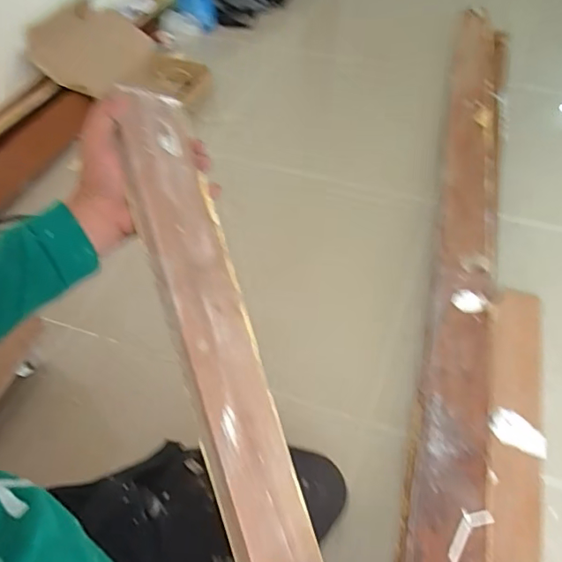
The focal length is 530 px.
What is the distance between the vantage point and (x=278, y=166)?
139.0 centimetres

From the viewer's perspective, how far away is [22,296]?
1.572 ft

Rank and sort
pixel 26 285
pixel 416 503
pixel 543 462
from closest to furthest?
pixel 26 285 → pixel 416 503 → pixel 543 462

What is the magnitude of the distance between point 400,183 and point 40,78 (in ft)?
3.318

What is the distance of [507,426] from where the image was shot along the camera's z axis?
2.832 feet

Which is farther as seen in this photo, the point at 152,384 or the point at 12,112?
the point at 12,112

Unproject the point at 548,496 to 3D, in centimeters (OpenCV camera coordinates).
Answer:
(41.5, 33.4, 80.2)

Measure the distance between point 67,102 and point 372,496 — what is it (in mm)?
1249

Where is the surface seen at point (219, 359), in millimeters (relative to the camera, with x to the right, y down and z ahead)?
(-60, 77, 517)

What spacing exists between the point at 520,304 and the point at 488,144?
426mm

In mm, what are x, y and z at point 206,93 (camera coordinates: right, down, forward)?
(-238, -596, 1687)

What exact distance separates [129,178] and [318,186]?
2.815 ft

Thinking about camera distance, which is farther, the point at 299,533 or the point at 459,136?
the point at 459,136

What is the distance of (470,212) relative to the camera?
1.064 meters

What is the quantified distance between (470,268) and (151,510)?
71.0 cm

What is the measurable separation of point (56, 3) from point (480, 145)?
1.251m

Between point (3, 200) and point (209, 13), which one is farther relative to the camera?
point (209, 13)

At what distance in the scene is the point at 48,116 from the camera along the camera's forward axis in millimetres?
1409

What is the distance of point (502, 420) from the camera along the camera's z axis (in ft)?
2.859

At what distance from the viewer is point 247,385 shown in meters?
0.535

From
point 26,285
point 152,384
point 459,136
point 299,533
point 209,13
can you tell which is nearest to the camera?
point 26,285

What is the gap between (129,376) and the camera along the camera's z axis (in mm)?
1015

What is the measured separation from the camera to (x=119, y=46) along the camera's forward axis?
1.603 meters
